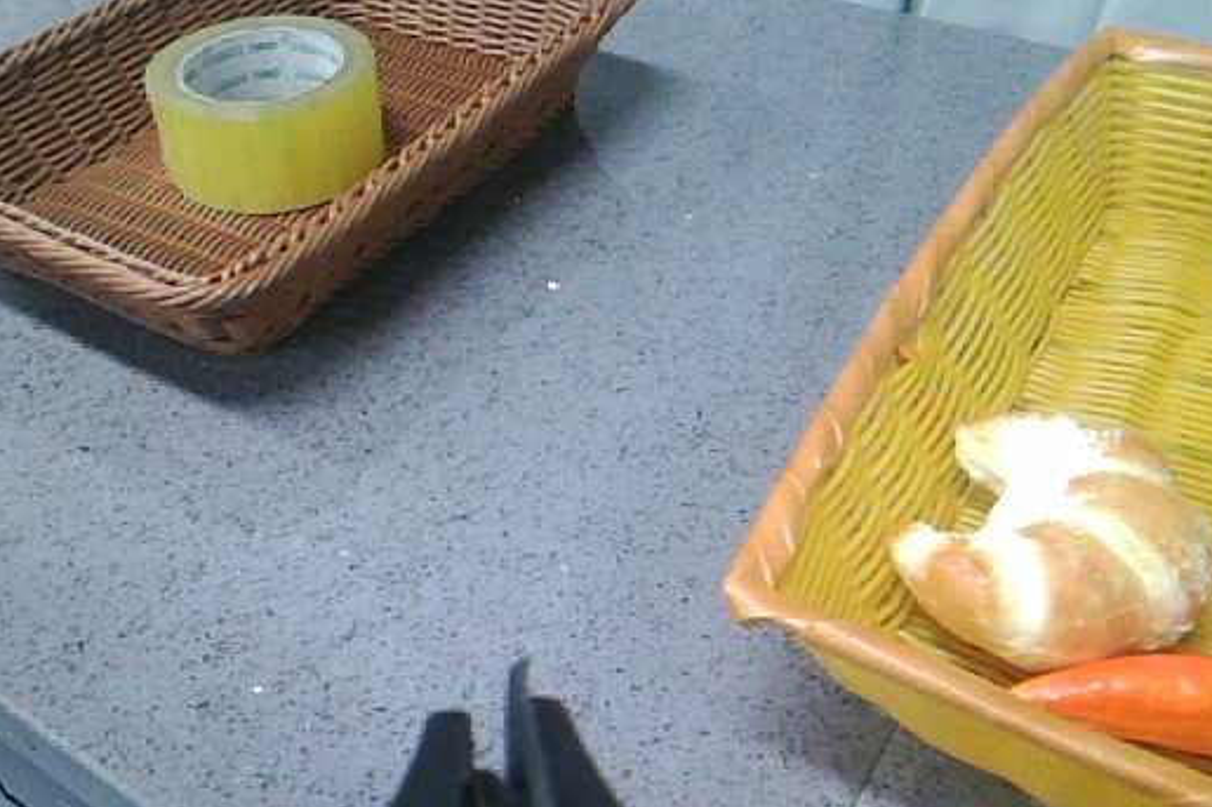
Which half of the picture (left or right) would you mask so that the tape stays visible? Right.
Which side of the tape is the midpoint between the croissant and the tape, right or left? Right.
In the picture, is moving to the carrot from the centre a move away from or towards the right edge? Towards.
Suppose the carrot gets flicked horizontally so it leaves the picture as soon as possible. Does it go left or right? Right.
Rotating the image by a full turn, which half holds the croissant, right or left? Right.
If a photographer sorted just the croissant and the tape into near and far layers, would the croissant go in the background or the foreground? The foreground.
